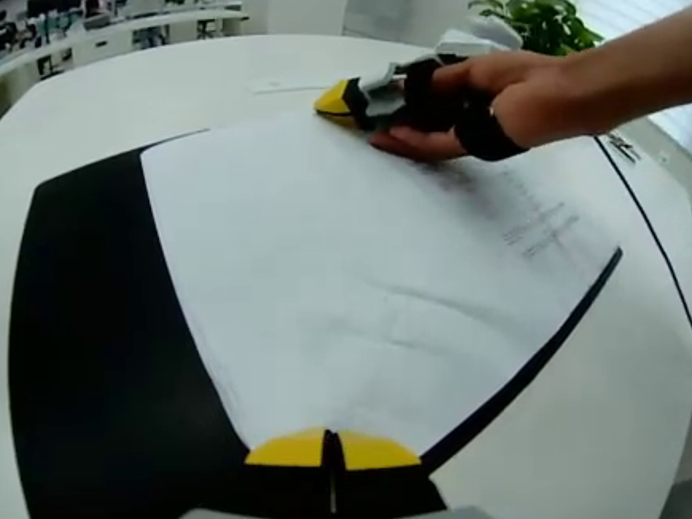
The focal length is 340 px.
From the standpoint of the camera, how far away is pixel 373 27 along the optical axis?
111.90 inches

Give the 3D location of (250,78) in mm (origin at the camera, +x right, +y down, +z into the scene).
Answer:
(-140, -274, 439)

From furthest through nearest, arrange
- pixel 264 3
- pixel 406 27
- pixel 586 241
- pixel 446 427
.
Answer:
pixel 406 27 → pixel 264 3 → pixel 586 241 → pixel 446 427

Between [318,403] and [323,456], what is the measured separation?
1.43 inches

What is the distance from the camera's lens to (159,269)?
0.164m

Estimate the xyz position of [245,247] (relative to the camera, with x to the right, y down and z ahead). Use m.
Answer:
(-0.056, -0.007, 0.183)

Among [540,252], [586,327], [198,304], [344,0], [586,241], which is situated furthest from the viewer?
[344,0]

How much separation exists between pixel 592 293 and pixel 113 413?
317 mm

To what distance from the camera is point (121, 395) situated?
0.369ft

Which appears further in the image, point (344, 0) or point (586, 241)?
point (344, 0)

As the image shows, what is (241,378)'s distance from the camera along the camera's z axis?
129 mm

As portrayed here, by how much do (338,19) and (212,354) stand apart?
3204 mm

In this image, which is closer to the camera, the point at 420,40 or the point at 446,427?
the point at 446,427

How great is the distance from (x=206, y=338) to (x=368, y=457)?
9.1 centimetres

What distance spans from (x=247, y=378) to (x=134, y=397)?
0.171 ft

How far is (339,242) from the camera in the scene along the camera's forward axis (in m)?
0.195

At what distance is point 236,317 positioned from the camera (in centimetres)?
15.0

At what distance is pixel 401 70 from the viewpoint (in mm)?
227

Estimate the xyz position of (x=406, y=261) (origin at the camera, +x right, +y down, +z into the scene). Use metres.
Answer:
(0.034, 0.001, 0.189)

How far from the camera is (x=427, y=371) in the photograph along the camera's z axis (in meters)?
0.142

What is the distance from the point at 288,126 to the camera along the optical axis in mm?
301

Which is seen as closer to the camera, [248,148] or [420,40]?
[248,148]
